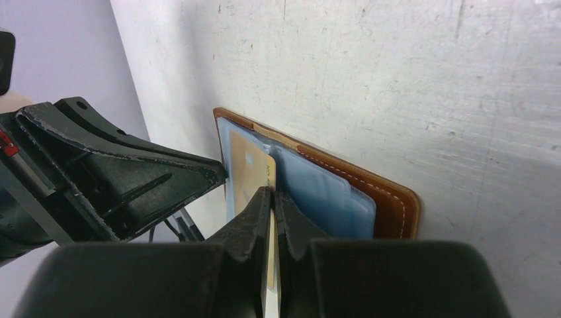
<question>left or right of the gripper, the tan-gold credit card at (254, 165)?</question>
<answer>left</answer>
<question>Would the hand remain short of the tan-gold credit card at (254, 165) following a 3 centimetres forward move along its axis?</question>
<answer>no</answer>
